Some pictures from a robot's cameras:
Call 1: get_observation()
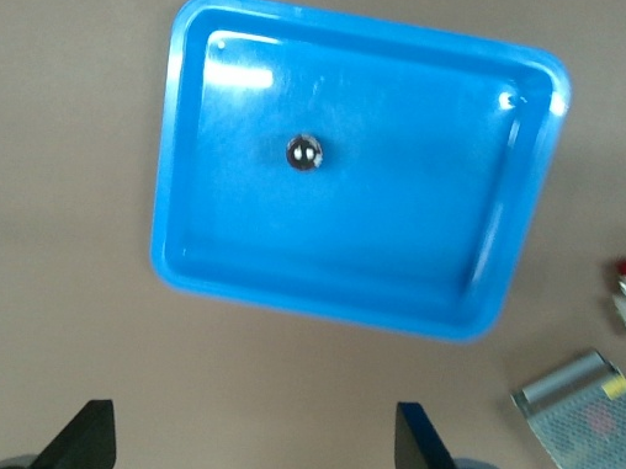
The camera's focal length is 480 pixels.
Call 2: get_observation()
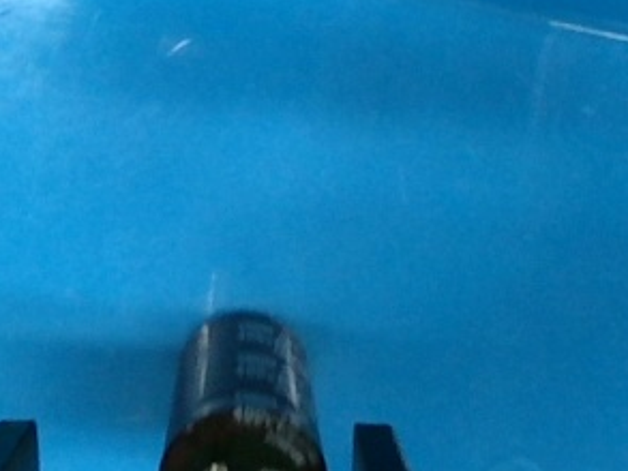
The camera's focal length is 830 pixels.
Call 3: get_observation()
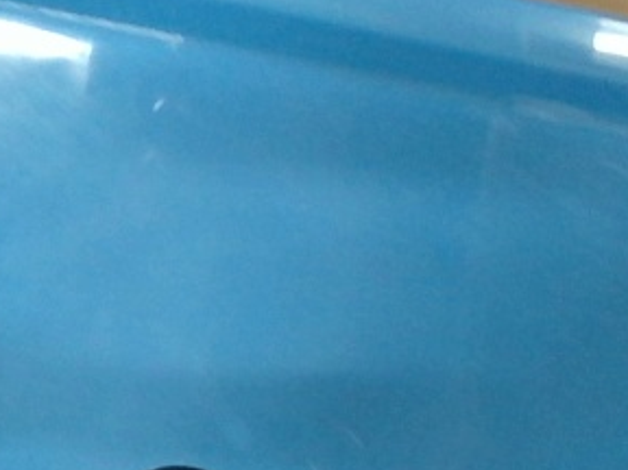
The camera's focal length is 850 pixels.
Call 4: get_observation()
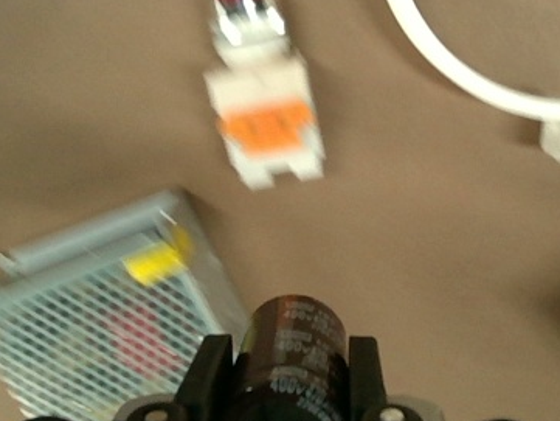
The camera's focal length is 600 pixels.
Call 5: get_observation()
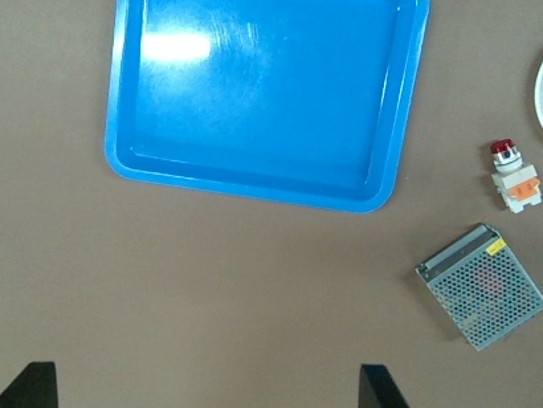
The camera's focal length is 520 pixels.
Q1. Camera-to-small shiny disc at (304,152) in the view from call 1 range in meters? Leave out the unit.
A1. 0.400

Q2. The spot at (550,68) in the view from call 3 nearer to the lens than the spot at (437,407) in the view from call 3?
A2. yes

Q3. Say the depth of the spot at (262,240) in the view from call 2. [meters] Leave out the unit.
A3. 0.185

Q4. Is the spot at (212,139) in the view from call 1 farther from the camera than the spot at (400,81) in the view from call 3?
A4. yes

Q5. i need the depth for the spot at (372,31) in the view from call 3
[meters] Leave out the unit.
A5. 0.201

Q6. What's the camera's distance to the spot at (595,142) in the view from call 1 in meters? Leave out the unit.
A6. 0.446

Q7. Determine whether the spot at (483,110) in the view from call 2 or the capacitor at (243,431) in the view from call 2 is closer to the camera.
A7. capacitor at (243,431) in the view from call 2

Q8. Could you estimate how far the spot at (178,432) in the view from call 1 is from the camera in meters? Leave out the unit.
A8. 0.528

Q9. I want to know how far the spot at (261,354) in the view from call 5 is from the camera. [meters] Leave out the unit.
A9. 0.667

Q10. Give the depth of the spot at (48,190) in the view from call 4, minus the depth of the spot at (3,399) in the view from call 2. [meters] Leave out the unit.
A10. 0.090

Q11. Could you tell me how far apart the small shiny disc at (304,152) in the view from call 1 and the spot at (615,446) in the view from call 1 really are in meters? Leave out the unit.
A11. 0.424

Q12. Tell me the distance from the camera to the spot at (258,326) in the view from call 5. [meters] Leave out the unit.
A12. 0.659

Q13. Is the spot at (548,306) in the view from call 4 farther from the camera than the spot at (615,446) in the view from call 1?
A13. no

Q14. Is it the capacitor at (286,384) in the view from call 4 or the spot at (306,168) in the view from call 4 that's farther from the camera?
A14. spot at (306,168) in the view from call 4

